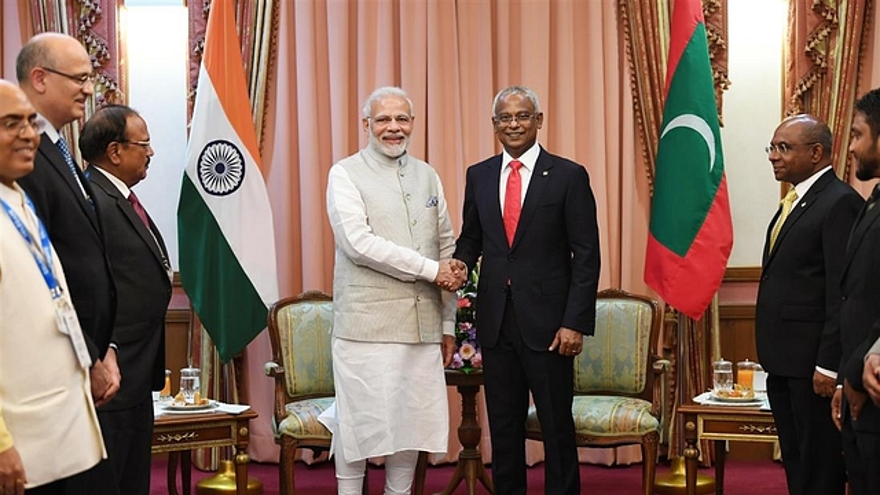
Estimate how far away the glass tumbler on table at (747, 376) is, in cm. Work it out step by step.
Edge pixels: (746, 359), (745, 397)
Real span ≈ 16.7 cm
Apparent span = √((746 − 745)² + (397 − 359)²) = 38 px
Focal length ≈ 1140 px
Depth = focal length × real span ÷ apparent span = 1140 × 16.7 ÷ 38 = 501.0 cm
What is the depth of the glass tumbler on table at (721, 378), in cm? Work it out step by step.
Edge pixels: (722, 359), (723, 390)
Real span ≈ 14.1 cm
Apparent span = √((723 − 722)² + (390 − 359)²) = 31 px
Depth = focal length × real span ÷ apparent span = 1140 × 14.1 ÷ 31 = 518.5 cm
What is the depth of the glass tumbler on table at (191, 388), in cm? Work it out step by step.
Edge pixels: (190, 367), (190, 404)
Real span ≈ 16.7 cm
Apparent span = 404 − 367 = 37 px
Depth = focal length × real span ÷ apparent span = 1140 × 16.7 ÷ 37 = 514.5 cm
